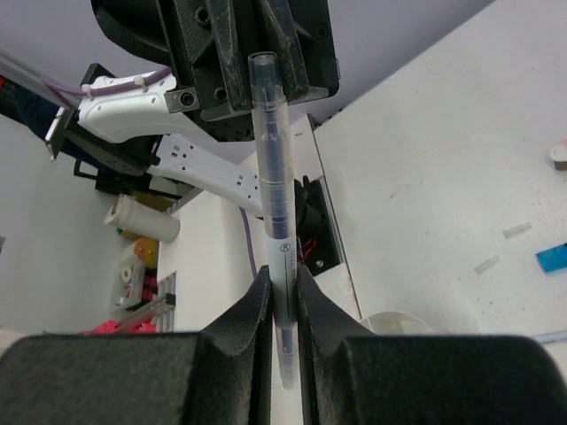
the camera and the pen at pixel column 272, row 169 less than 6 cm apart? no
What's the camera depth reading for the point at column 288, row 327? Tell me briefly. Its depth is about 13.6 cm.
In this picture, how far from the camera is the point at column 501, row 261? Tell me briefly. That's 46.3 cm.
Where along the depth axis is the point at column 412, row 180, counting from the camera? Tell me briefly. It's 59.6 cm away.
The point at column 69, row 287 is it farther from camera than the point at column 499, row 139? yes
